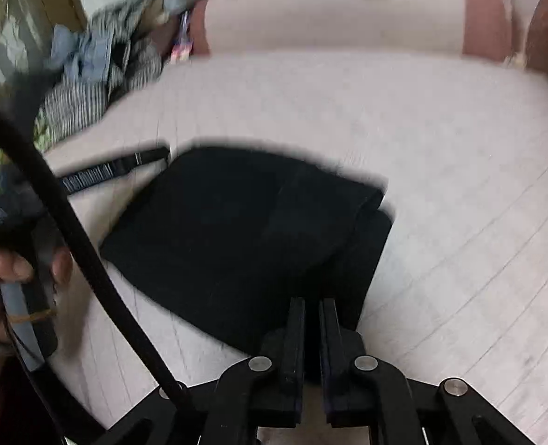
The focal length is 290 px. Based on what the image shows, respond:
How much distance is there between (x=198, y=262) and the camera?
20.1 cm

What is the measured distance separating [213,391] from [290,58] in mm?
576

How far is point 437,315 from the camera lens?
0.149m

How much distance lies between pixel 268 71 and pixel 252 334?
454 millimetres

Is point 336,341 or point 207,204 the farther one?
point 207,204

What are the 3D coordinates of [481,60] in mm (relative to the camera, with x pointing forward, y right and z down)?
(382, 388, -323)

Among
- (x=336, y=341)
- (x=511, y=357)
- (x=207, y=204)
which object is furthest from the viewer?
(x=207, y=204)

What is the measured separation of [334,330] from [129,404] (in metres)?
0.171

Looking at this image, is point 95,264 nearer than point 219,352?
Yes

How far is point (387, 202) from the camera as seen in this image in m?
0.217

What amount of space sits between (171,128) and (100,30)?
54.7 centimetres

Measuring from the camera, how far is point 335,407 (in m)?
0.062

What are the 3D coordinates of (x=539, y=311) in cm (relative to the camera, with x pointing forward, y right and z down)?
(12.3, 17.6, 5.9)

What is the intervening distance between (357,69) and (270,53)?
0.823ft

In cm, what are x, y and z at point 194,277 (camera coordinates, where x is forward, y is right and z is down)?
(19.5, -5.7, 3.8)

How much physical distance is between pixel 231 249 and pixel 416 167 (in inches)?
6.92

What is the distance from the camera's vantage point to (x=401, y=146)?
25.9cm

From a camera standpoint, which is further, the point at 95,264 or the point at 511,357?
the point at 511,357

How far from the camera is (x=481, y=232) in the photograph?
0.176m

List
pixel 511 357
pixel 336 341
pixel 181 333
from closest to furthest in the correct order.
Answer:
pixel 336 341 → pixel 511 357 → pixel 181 333

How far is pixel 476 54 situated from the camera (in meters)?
0.382

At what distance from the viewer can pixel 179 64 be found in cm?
69.1

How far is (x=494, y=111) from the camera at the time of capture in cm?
27.1
